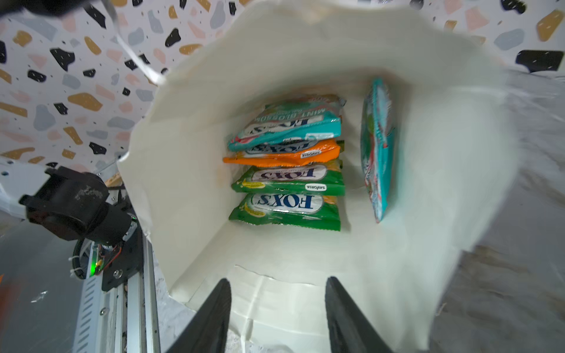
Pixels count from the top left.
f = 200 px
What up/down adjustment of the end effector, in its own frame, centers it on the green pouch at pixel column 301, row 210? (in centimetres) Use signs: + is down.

5.8

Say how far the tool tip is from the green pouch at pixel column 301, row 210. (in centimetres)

15.2

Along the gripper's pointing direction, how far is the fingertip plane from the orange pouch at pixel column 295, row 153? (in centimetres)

15.1

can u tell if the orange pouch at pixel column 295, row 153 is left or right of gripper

right

